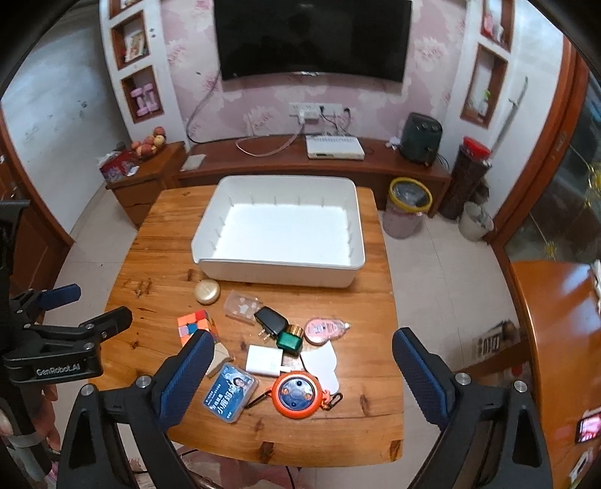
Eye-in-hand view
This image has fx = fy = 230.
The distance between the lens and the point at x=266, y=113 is 1.23 meters.
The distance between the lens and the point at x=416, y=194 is 1.18 meters.
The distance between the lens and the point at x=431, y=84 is 0.96 meters.
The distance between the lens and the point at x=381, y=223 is 1.41 meters.
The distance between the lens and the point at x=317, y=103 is 1.18 meters.
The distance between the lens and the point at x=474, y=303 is 1.10 meters.
